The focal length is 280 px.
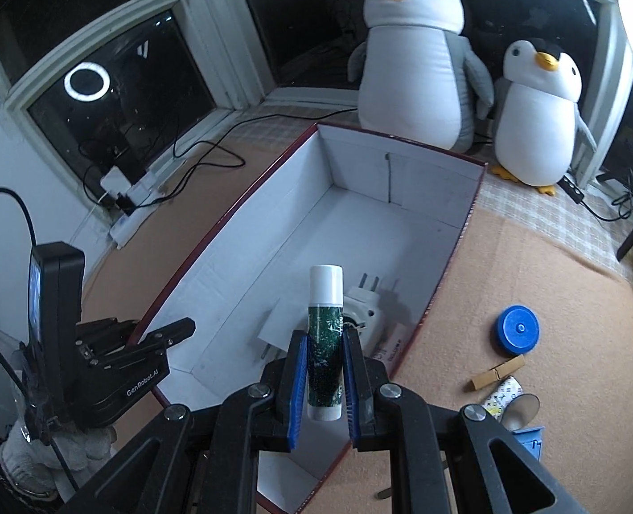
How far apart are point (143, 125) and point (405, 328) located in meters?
0.61

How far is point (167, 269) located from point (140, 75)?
0.43m

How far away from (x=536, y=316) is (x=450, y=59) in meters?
0.31

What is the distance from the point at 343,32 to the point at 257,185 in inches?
33.69

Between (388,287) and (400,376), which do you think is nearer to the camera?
(400,376)

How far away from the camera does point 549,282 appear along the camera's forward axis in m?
0.23

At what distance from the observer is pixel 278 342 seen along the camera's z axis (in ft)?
0.80

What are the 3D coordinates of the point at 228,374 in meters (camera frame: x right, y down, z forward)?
(-0.093, 0.123, 0.260)

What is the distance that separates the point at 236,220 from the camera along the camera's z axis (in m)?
0.25

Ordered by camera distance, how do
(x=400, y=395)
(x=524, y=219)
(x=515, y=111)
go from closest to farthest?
(x=400, y=395) < (x=515, y=111) < (x=524, y=219)

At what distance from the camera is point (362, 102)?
0.36 meters

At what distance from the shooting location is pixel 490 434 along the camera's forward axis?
0.05 m

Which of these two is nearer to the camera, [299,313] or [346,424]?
[346,424]

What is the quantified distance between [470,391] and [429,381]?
0.04 meters

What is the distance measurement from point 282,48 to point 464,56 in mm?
435

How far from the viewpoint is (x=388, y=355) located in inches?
8.89

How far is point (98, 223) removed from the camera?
403mm

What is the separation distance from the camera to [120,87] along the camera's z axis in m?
0.37

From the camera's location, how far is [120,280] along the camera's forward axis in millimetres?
379

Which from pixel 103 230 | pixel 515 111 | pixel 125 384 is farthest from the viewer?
pixel 103 230

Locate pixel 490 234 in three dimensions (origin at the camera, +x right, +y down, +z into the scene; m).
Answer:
(0.204, -0.028, 0.278)

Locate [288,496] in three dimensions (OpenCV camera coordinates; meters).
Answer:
(-0.020, 0.155, 0.127)

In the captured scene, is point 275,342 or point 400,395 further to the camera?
point 275,342
